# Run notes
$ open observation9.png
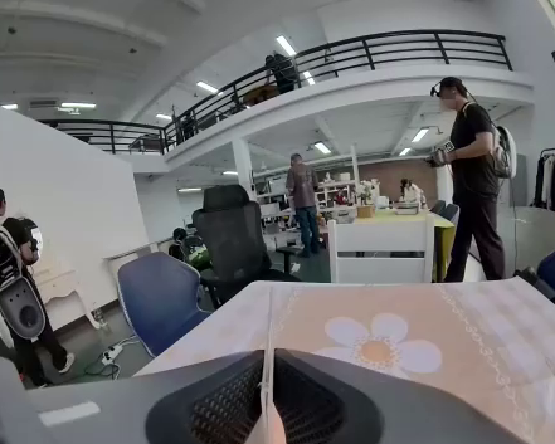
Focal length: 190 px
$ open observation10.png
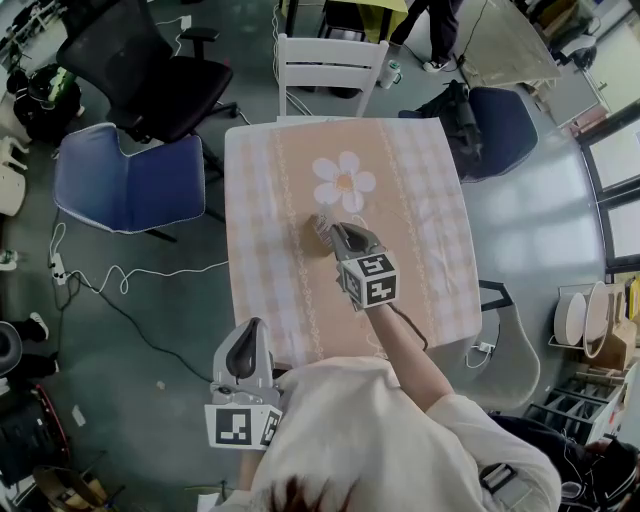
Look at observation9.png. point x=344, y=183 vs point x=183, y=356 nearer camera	point x=183, y=356
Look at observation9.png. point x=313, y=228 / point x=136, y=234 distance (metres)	2.83
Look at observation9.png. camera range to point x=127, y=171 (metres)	2.58
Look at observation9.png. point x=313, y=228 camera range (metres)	3.12
